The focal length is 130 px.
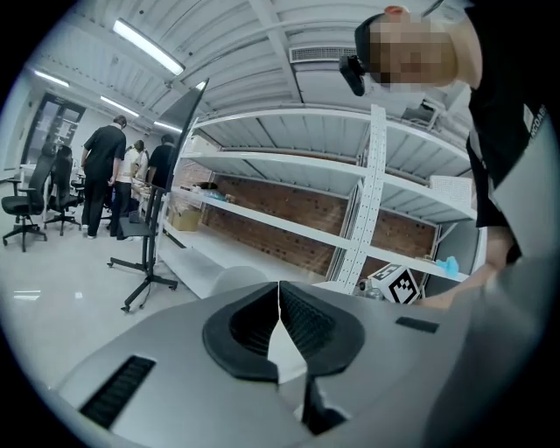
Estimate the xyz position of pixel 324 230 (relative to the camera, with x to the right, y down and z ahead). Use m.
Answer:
(0.483, 0.113, 1.322)

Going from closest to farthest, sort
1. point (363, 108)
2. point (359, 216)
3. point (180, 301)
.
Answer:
point (359, 216) < point (180, 301) < point (363, 108)

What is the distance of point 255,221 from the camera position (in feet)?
5.26

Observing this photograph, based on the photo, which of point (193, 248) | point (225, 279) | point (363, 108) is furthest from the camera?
point (193, 248)

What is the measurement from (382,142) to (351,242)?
0.64m

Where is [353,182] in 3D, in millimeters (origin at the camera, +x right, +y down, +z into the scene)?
(549, -269, 855)

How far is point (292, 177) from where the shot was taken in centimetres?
120.7

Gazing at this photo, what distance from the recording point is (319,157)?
1.39 metres

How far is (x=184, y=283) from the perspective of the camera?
122.5 cm

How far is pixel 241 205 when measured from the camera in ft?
5.57

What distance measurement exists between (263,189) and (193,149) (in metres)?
0.94

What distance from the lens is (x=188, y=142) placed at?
127.9 centimetres

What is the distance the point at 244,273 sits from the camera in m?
0.57

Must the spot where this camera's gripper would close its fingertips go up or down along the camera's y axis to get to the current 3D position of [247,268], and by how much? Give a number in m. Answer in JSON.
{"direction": "down", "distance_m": 0.178}

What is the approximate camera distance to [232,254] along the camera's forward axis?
1.13 m

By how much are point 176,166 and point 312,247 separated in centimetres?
187.9

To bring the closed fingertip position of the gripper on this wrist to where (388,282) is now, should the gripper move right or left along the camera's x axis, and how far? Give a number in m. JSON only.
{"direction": "right", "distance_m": 0.172}

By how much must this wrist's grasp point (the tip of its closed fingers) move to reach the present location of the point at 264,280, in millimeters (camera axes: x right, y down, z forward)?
(-71, 243, 497)

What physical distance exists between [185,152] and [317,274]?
202.3 centimetres

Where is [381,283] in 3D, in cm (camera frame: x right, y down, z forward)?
(17.6, 10.9, 17.7)

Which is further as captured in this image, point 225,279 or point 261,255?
point 261,255

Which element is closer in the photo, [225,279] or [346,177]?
[225,279]

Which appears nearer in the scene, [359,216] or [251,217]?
[359,216]

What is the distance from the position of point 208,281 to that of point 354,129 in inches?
76.62

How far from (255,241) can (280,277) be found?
71.3 centimetres

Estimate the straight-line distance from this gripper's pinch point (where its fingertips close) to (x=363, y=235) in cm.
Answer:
67.6

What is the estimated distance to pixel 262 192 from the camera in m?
1.60
